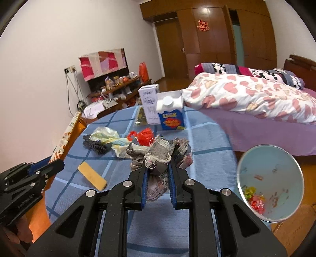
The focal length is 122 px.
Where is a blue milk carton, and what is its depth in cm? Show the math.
Position in the image: (171, 117)
Endpoints: (168, 91), (171, 129)
Apparent span = sqrt((171 - 168)^2 + (129 - 91)^2) = 38 px
Real span ≈ 11.2 cm
Depth = focal length * real span / apparent span = 122 * 11.2 / 38 = 36.0 cm
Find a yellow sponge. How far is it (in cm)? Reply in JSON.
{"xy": [92, 176], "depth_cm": 23.8}
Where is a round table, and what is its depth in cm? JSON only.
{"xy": [197, 138], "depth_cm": 30.6}
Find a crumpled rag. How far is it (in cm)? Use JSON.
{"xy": [158, 154], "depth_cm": 10.9}
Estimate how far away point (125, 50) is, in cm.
207.7
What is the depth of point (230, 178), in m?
0.189
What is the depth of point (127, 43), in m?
2.115
